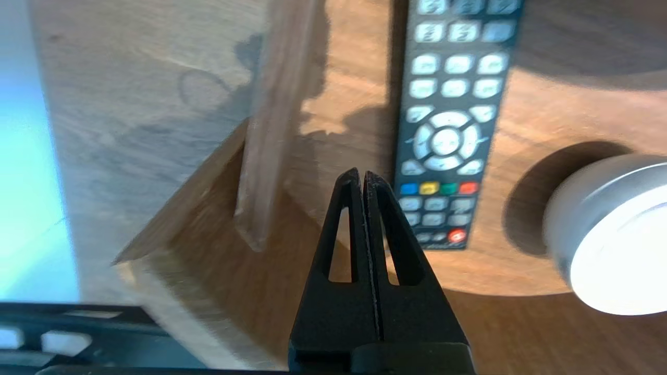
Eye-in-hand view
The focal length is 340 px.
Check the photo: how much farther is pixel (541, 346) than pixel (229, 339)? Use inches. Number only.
3.5
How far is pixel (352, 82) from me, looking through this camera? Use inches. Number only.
6.8
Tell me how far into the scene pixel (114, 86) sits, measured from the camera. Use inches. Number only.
26.0
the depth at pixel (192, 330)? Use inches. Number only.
4.3
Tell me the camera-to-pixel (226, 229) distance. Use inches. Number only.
5.2
